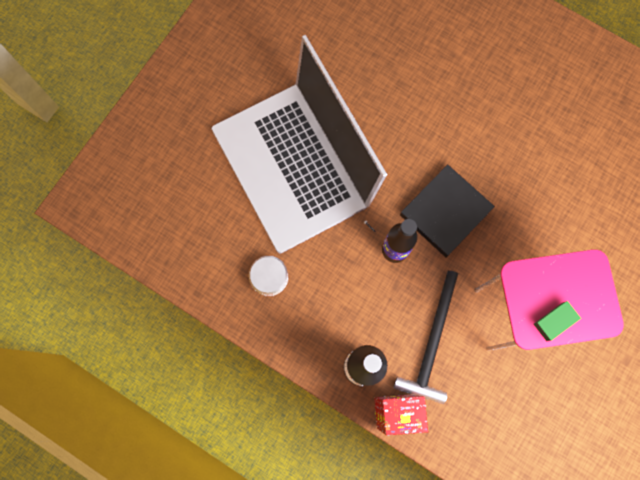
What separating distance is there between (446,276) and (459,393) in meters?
0.253

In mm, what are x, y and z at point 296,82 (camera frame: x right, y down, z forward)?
(-55, -366, 1575)

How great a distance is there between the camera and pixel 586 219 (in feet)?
5.041

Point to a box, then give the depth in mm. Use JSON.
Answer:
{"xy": [401, 414], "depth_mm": 1260}

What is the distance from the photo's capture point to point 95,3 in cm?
249.8

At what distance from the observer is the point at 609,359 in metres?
1.472

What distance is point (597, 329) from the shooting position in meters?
1.211

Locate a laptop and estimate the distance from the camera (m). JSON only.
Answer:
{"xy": [301, 157], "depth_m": 1.550}

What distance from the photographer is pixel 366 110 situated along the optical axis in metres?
1.588

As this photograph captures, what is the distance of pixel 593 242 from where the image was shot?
1525 millimetres

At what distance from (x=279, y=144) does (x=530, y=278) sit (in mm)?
645

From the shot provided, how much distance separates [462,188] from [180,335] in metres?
1.154

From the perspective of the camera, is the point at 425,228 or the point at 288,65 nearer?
the point at 425,228

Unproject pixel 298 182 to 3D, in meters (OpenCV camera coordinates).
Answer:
(-0.049, -0.131, 1.537)

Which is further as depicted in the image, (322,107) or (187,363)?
(187,363)

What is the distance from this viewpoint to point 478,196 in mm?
1515

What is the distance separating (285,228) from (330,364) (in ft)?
1.036

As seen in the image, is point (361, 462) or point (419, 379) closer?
point (419, 379)

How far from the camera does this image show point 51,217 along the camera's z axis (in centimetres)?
152.9
